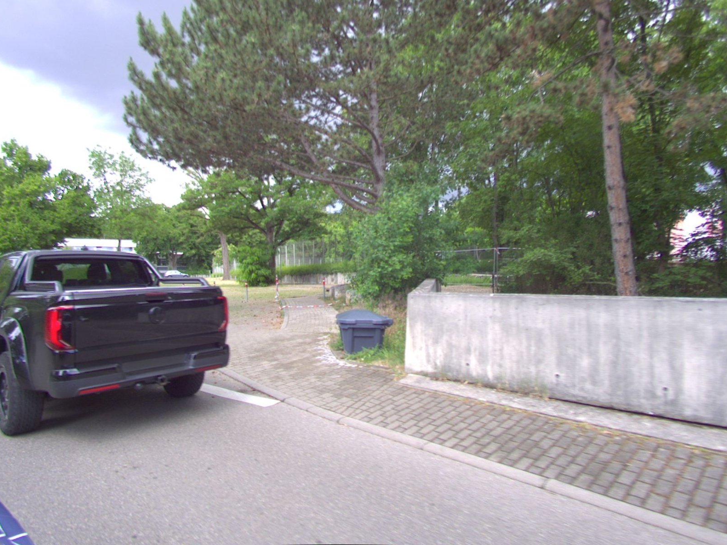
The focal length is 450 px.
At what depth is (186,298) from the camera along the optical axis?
393 centimetres

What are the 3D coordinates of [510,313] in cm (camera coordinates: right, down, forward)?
(157, 43, 498)

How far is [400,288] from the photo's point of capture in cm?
1041

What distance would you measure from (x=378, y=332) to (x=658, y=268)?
9.61 metres

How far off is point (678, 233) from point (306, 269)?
1097 inches

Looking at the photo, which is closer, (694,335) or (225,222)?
(694,335)

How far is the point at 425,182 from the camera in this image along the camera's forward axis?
10.9 m

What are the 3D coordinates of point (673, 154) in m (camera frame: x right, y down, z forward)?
(9.25, -3.44, 14.05)

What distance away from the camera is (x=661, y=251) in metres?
13.5

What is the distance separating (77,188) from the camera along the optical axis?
3754 centimetres

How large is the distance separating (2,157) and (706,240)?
151 ft

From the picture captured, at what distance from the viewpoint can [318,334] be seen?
349 inches

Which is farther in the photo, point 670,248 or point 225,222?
point 225,222

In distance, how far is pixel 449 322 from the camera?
17.9 ft

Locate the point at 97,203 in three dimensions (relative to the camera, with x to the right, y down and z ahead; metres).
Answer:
(-22.06, -5.57, 36.53)

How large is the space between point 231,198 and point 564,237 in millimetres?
23955

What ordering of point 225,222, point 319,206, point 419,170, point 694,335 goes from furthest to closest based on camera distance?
1. point 225,222
2. point 319,206
3. point 419,170
4. point 694,335

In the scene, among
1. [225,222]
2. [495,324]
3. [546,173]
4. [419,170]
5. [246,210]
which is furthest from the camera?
[225,222]

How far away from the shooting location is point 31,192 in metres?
33.3

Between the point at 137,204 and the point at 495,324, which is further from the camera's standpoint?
the point at 137,204

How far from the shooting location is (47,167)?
37.2m

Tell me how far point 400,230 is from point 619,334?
609 centimetres

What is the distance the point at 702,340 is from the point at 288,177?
114 ft
